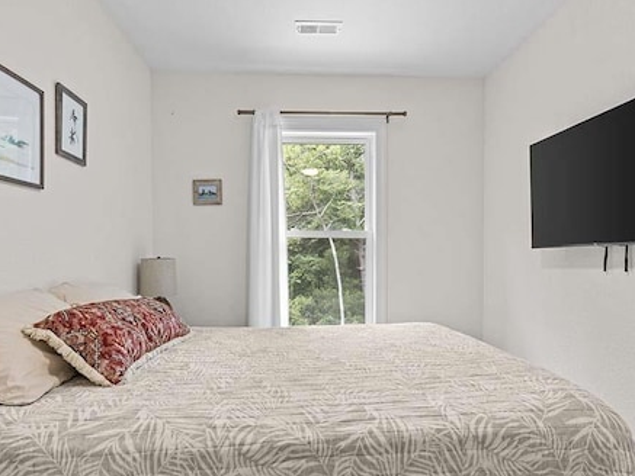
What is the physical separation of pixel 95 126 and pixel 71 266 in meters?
0.83

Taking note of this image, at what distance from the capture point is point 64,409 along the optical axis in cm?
153

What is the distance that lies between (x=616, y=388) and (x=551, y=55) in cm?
191

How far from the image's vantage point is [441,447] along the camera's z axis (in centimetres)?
148

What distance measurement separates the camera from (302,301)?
4608 mm

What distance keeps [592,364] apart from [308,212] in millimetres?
2385

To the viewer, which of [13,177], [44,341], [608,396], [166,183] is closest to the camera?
[44,341]

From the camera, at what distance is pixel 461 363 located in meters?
2.16

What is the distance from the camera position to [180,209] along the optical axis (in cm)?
447

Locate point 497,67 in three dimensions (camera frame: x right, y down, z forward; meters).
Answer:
(1.29, -1.22, 4.37)

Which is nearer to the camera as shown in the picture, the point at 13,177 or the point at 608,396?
the point at 13,177

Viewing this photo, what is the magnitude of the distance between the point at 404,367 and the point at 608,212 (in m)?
1.23

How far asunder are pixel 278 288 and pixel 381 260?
2.68 feet

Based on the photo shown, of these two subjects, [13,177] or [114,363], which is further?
[13,177]

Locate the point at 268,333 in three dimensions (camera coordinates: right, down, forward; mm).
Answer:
(-262, 507, 3151)

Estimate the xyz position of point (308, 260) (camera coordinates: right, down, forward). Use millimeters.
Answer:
(-68, 179, 4643)

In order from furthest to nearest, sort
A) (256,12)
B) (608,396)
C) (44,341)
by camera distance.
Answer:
(256,12)
(608,396)
(44,341)

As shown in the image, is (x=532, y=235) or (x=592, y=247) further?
(x=532, y=235)

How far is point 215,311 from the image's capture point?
4.46m

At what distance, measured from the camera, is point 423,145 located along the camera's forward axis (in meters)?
4.61

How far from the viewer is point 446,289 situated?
4.59 m

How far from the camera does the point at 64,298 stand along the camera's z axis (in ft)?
8.03

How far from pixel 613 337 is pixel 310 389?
1.69m
